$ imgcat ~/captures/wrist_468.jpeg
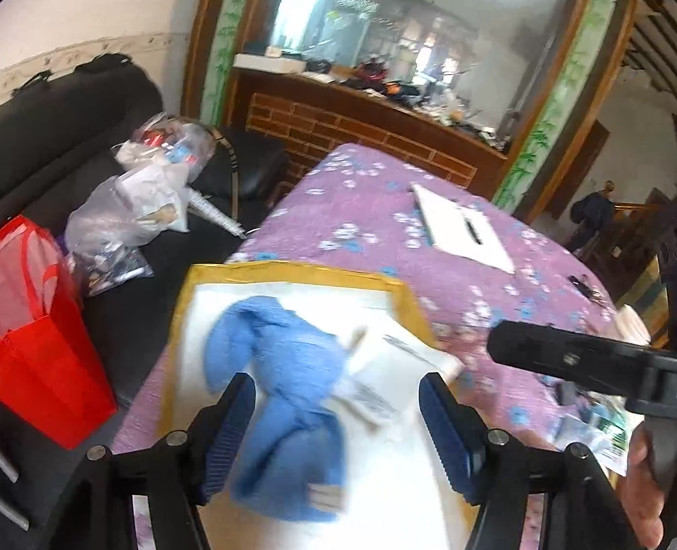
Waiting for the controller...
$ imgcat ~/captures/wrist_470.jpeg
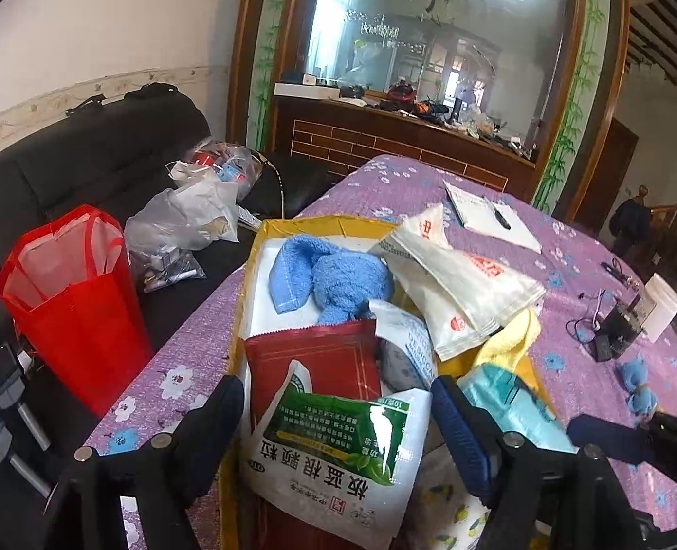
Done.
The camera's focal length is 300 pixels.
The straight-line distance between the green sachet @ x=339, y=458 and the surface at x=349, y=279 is 0.134 meters.
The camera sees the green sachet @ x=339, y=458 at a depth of 0.090 meters.
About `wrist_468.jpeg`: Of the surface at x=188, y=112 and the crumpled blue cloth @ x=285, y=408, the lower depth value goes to the crumpled blue cloth @ x=285, y=408.
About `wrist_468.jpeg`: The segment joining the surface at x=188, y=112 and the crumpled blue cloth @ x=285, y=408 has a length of 1.542 meters.
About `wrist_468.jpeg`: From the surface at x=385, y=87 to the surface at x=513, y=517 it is 1.292 meters.
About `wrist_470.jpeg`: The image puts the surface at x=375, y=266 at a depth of 0.221 meters.
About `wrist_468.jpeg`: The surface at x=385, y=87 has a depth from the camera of 1.031 meters.
